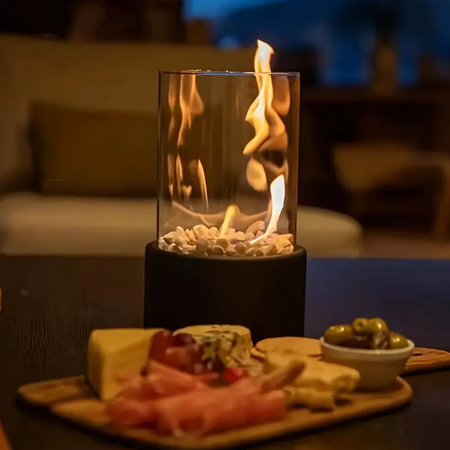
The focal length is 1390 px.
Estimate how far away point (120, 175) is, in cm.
327.1
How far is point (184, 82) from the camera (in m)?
1.744
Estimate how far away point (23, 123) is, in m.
3.371
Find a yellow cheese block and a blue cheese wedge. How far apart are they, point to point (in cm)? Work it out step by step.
Yellow cheese block: pixel (116, 357), depth ≈ 137.7 cm
Blue cheese wedge: pixel (222, 342), depth ≈ 141.4 cm
Offset in the image plane ≈ 10.5 cm
Depth offset = 141.4 − 137.7 = 3.7 cm
Straight-line distance = √(offset in the image plane² + depth offset²) = √(10.5² + 3.7²) = 11.1 cm
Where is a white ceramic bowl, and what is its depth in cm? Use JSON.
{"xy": [369, 363], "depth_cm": 140.0}
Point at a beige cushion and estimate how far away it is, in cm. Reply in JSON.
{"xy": [94, 151], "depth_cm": 327.3}
